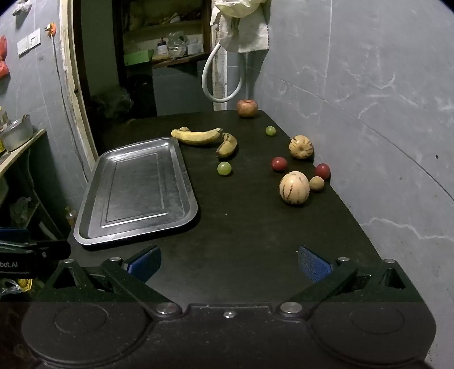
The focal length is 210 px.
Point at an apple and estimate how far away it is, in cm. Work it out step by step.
Location: (247, 108)
Opposite edges: (236, 108), (258, 108)
Size in pixels = 258 − 236 = 22 px
True size ≈ 6.9 cm
Distance from the camera = focal length × true size ÷ size in pixels = 210 × 6.9 ÷ 22 = 65.9 cm
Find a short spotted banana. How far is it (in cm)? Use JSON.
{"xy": [228, 146], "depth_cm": 44.4}
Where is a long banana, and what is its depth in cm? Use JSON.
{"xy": [197, 136], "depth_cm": 48.0}
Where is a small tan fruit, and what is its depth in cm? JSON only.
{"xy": [316, 183], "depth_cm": 35.8}
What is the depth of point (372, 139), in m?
0.262
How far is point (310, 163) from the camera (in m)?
0.449
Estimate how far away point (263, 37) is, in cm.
55.5
